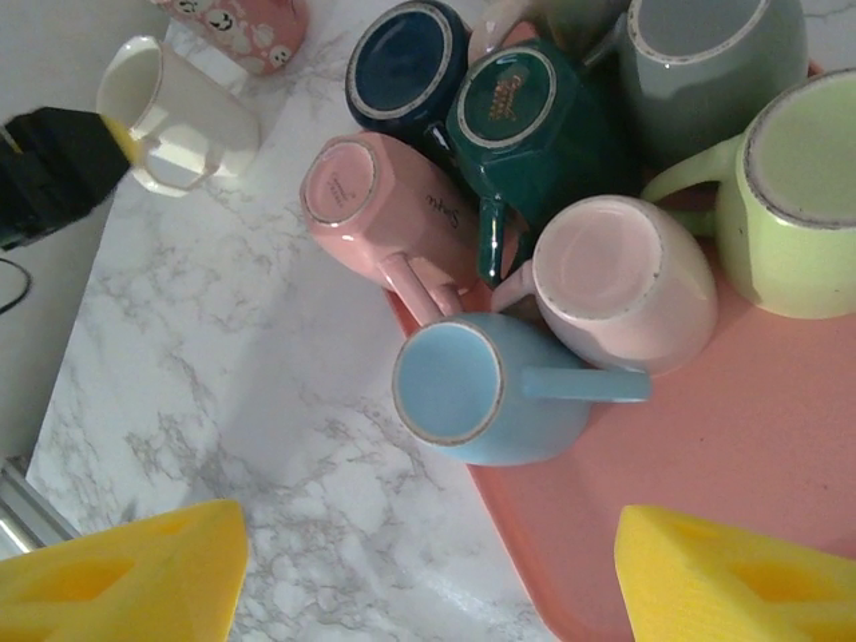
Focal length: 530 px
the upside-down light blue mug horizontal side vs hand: Right.
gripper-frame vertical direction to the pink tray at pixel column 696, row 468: Down.
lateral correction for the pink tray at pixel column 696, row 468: Right.
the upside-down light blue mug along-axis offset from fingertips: 12.3 centimetres.
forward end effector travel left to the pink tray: 14.6 centimetres.
